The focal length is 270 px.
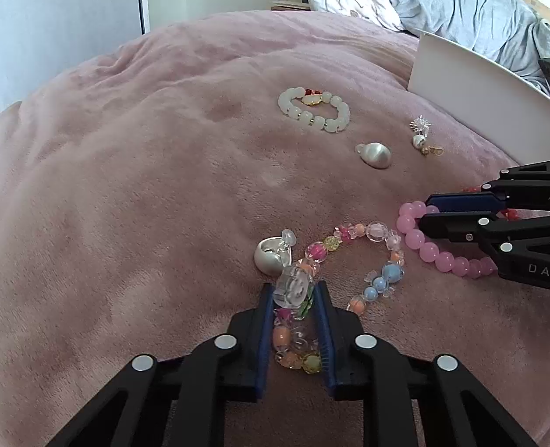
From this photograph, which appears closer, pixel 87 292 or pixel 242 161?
pixel 87 292

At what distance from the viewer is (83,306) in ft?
0.316

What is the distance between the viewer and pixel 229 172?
155 millimetres

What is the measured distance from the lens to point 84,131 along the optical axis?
0.172 meters

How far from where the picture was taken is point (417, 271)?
0.421 ft

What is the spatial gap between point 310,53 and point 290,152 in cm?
23.7

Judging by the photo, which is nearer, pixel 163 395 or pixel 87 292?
pixel 163 395

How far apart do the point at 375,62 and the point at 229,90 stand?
0.278 meters

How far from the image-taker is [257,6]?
60.66 inches

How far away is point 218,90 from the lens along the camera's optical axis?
21.2 centimetres

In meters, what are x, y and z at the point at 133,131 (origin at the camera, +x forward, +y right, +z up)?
(0.169, -0.103, 0.066)

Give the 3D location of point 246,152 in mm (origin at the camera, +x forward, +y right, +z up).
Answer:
(167, -18, 45)

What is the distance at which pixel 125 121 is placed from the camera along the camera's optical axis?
0.586 feet

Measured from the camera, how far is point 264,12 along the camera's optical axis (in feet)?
1.346

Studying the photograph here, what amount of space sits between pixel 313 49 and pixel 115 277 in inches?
14.85

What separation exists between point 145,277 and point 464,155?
0.276 m

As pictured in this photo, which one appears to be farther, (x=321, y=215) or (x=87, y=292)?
(x=321, y=215)

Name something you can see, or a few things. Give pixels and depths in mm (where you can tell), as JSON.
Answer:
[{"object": "white open box", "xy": [475, 97], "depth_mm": 236}, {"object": "multicolour bead bracelet", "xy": [374, 231]}, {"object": "grey duvet", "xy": [462, 5]}, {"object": "pink bead bracelet", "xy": [431, 251]}]
